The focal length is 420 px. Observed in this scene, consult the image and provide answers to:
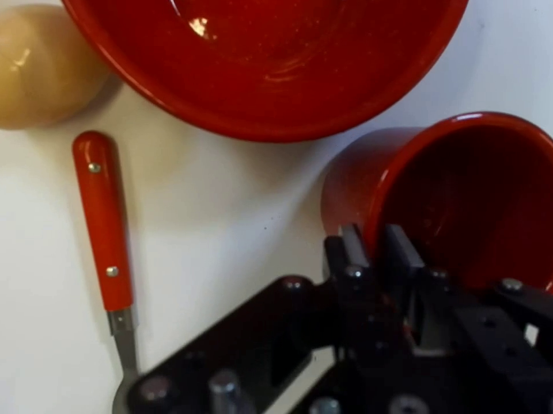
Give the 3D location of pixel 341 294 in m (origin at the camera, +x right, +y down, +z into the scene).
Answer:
(0.018, 0.024, 0.116)

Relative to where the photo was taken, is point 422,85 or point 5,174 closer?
point 5,174

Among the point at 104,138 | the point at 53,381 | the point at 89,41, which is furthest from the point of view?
the point at 53,381

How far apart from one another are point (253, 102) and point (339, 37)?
0.06 m

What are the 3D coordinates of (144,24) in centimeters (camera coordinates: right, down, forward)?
(-5.8, -8.1, 19.0)

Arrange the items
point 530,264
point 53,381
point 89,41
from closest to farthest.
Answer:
point 89,41 → point 530,264 → point 53,381

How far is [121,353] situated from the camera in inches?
8.76

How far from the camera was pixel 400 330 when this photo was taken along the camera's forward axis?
0.310 feet

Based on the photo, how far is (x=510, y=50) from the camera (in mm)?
234

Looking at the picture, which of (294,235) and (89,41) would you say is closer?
(89,41)

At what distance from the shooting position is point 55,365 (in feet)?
0.74

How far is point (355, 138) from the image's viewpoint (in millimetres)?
229

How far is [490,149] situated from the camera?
18.2 centimetres

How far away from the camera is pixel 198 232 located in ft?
0.74

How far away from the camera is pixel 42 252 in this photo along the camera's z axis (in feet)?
0.70

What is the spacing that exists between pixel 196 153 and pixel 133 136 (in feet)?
0.10

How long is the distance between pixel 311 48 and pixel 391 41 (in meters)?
0.04

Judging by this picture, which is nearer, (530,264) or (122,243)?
(530,264)

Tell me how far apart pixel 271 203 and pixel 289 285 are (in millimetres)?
113

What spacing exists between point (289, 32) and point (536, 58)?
0.14m

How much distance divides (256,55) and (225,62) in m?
0.02

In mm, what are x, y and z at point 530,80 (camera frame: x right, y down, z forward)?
(146, -73, 238)

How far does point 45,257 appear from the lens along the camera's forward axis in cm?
21.5
